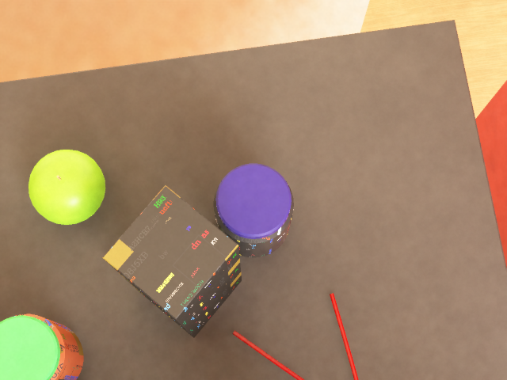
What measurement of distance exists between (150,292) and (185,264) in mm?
35

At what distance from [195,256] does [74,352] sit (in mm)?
229

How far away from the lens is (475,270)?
3.136 ft

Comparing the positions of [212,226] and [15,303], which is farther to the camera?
[15,303]

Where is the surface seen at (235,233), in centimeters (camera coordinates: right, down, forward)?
(-1.7, 4.0, 85.2)

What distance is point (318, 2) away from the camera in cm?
153.5

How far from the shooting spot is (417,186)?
3.201ft

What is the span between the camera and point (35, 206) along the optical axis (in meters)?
0.922

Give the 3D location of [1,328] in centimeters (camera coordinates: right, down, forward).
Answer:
(-22.7, 12.5, 82.3)

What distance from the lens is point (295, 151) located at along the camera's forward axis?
984mm

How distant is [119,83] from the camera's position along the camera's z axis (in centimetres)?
100.1

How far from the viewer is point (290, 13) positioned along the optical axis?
155.9 cm

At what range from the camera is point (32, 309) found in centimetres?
94.6

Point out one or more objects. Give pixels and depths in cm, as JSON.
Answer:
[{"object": "jar", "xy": [254, 208], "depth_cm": 85.2}]

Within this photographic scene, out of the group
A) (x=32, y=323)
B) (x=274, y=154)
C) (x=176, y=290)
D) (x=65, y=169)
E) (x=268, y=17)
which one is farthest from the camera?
(x=268, y=17)

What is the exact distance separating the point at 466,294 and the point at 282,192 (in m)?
0.241

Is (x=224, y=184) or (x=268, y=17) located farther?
(x=268, y=17)

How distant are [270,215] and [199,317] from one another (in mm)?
116
